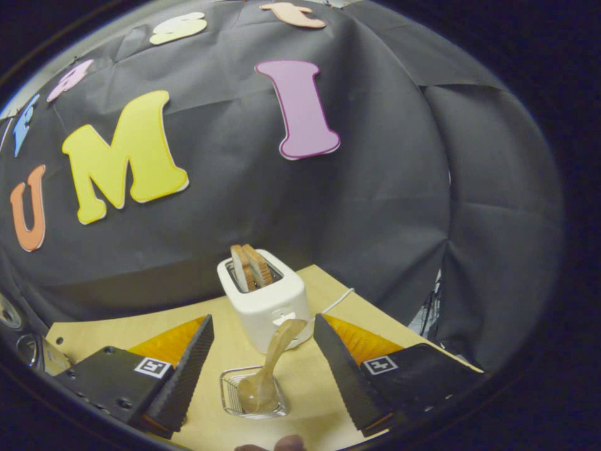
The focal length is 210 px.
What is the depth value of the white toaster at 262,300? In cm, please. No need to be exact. about 27cm
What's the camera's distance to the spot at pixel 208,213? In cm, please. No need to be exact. about 41cm
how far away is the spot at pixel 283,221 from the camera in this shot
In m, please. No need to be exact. about 0.49m
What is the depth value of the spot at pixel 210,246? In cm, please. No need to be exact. about 43cm
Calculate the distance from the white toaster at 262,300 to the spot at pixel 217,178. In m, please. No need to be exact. about 0.29m
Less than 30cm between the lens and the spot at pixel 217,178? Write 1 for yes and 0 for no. 0
